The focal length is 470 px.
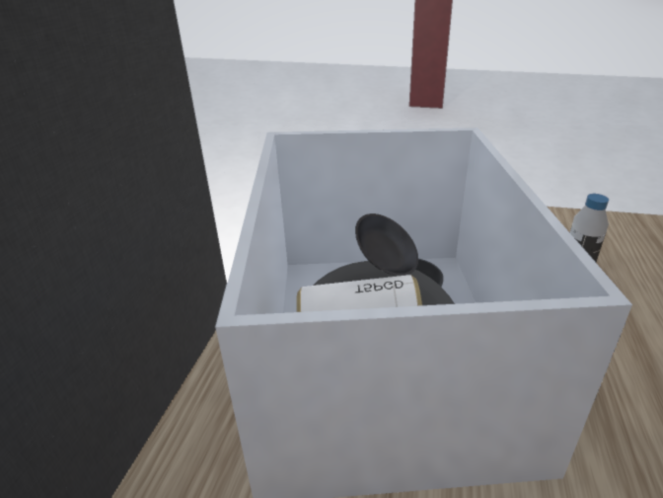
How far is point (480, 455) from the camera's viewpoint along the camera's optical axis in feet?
1.392

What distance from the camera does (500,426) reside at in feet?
1.322

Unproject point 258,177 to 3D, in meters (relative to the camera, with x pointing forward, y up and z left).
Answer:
(0.540, 0.081, 0.081)

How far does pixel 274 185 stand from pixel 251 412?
33.3 centimetres

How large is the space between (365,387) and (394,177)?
396 millimetres

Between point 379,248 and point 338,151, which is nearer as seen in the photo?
point 379,248

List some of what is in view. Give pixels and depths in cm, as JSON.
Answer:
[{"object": "bowl", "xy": [386, 244], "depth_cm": 51.9}]

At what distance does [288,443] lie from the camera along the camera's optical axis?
403 millimetres

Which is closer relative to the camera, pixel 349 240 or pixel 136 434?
pixel 349 240

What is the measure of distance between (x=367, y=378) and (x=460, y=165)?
1.396 feet

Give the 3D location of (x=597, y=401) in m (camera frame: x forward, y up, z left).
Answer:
(0.525, -0.176, -0.306)

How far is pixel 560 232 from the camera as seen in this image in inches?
16.54

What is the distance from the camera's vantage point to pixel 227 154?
2.846 m

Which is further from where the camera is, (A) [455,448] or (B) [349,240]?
(B) [349,240]

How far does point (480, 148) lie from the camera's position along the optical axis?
62.6cm

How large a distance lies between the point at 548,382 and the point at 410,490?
0.575ft

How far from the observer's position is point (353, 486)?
442mm

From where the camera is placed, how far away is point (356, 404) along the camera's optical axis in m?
0.380
